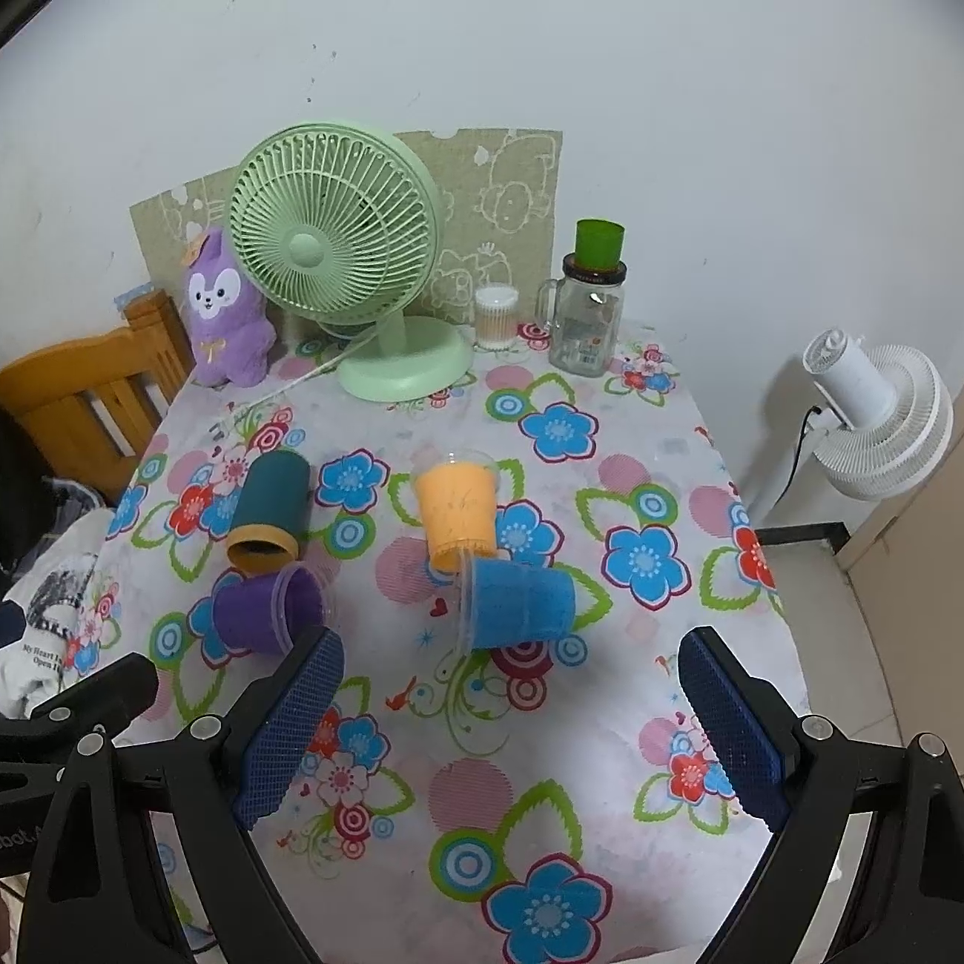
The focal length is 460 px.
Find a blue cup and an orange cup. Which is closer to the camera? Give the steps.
Blue cup: at (519, 603), depth ≈ 30.0 cm
Orange cup: at (456, 512), depth ≈ 34.8 cm
Compare the depths: 30.0 < 34.8
Closer: blue cup
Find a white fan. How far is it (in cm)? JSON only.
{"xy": [877, 416], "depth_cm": 53.2}
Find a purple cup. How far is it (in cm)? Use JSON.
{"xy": [267, 610], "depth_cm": 27.8}
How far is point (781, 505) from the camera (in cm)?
112.6
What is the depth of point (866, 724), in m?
0.899
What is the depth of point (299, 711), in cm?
8.7
